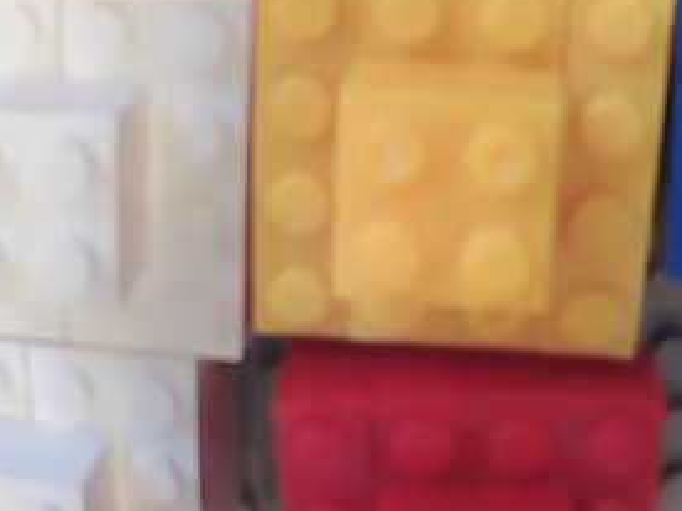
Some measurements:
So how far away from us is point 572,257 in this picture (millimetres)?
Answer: 109 millimetres.
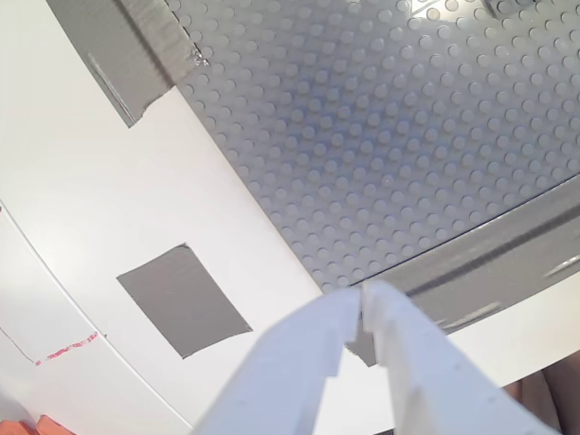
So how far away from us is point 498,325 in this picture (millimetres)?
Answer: 230 millimetres.
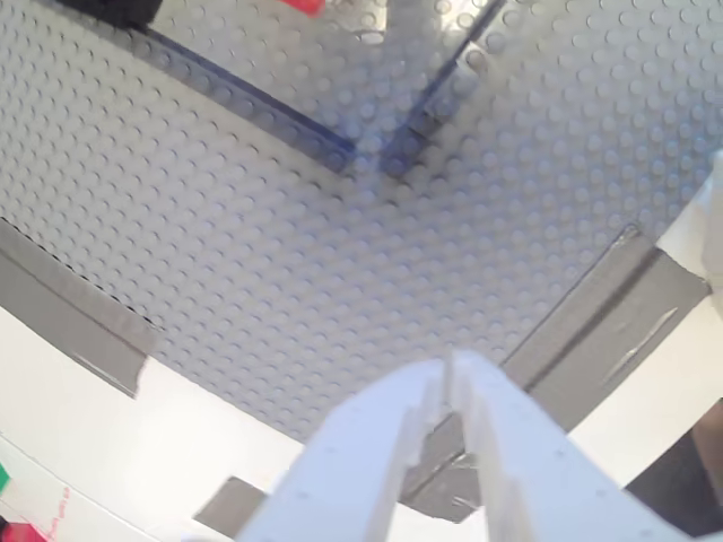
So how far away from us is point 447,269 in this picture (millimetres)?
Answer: 211 millimetres.
